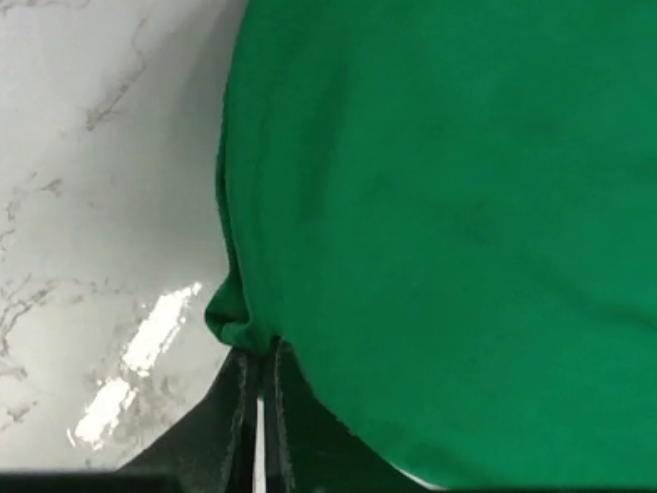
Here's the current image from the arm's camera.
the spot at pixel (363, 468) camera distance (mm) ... 79
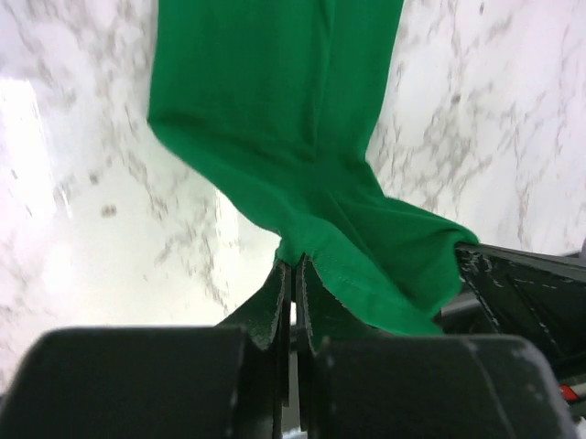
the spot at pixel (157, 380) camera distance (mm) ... 31
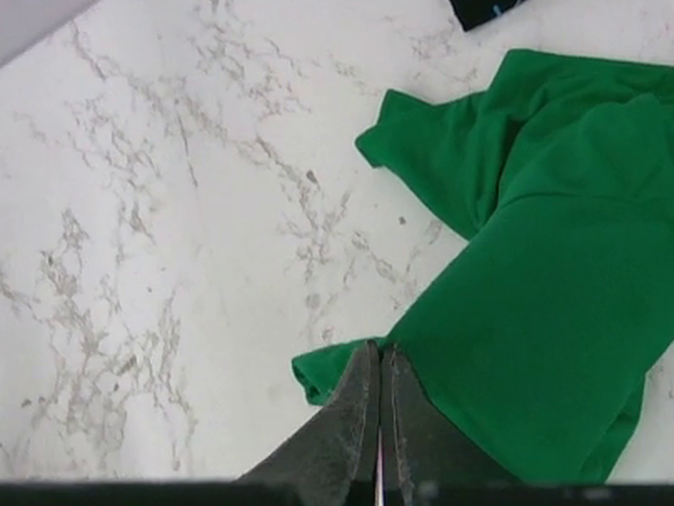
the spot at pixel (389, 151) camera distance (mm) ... 498
